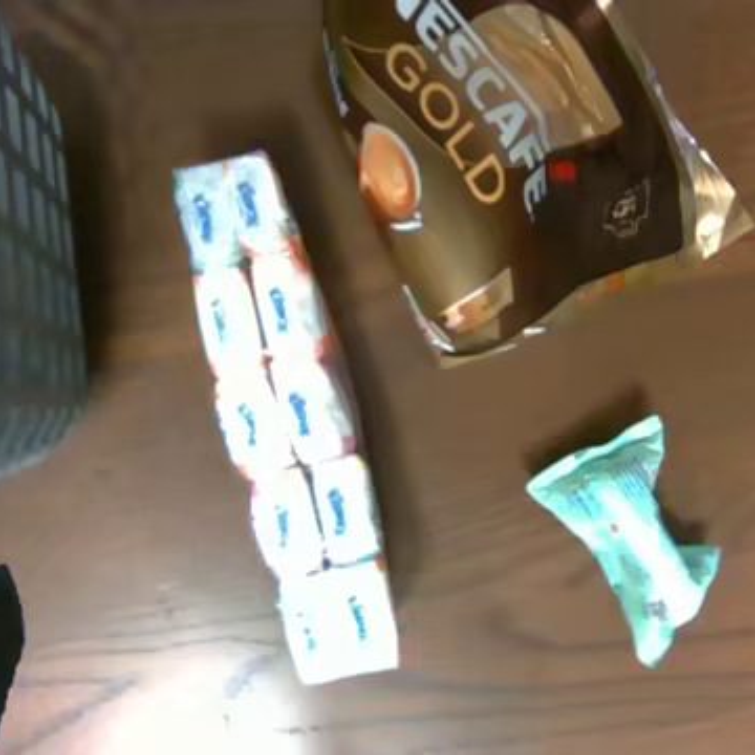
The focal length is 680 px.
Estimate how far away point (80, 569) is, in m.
0.394
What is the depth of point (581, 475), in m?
0.399
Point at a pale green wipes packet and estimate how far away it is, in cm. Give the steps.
Location: (594, 489)
Edge pixels: (590, 450), (698, 612)
Apparent size = √((698 - 590)² + (612 - 450)²) = 195 px
Actual size ≈ 11.1 cm
Depth = focal length × actual size / apparent size = 680 × 11.1 / 195 = 38.7 cm
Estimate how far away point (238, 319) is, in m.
0.345
